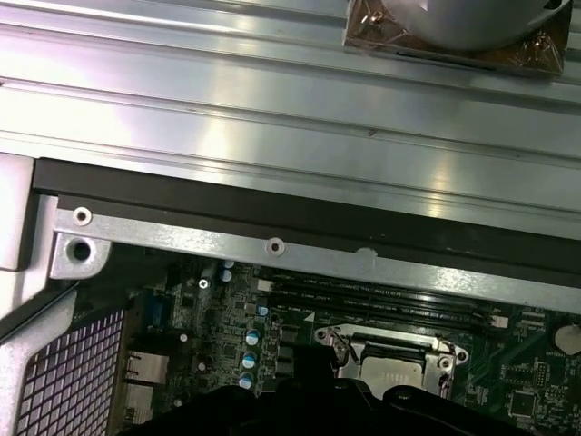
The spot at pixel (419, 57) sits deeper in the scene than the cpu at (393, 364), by 3.6 centimetres.
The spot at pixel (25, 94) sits 25.9 centimetres from the camera.
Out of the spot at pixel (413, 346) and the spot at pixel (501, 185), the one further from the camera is the spot at pixel (501, 185).
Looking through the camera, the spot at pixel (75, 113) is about 26.0 centimetres away.
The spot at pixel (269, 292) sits 23.6 centimetres from the camera.
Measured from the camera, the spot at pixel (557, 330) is 23.3 centimetres away.
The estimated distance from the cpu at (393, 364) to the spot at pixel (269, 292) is 9.3 centimetres.
